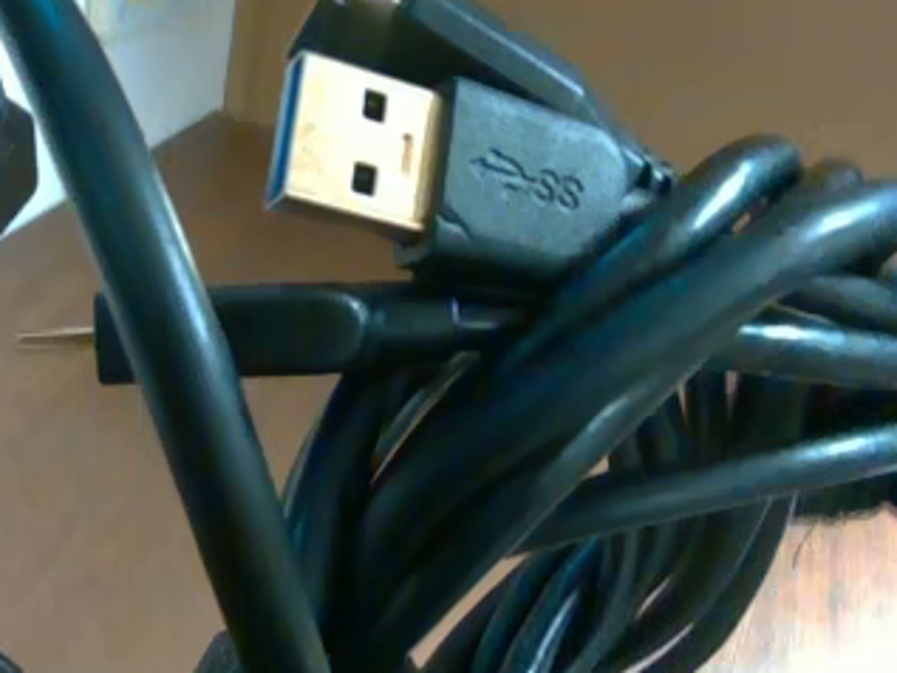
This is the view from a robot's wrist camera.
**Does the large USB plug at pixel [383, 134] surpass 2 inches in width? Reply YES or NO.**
NO.

